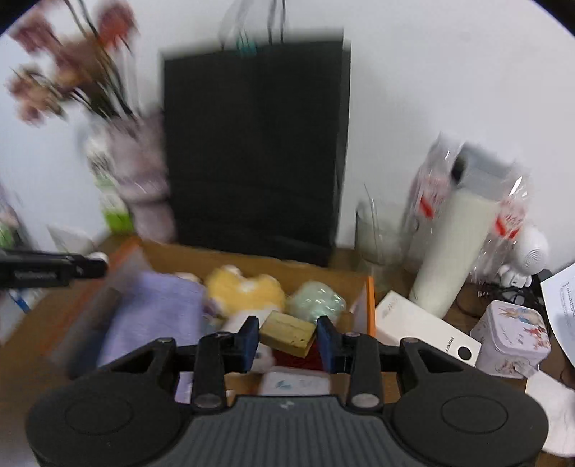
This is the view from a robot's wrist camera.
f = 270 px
[request] Length of the straight line joining the point at 490,406 and the point at 114,133? In inches, please. A rough figure will do.
[reply] ~19 inches
[request] Length of the straight line joining the point at 155,454 and the point at 91,148? In inches, please. A rough figure will do.
[reply] ~22 inches
[request] Length of the straight line joining the point at 216,388 and the point at 246,116? In inches, please. A rough figure will do.
[reply] ~12 inches
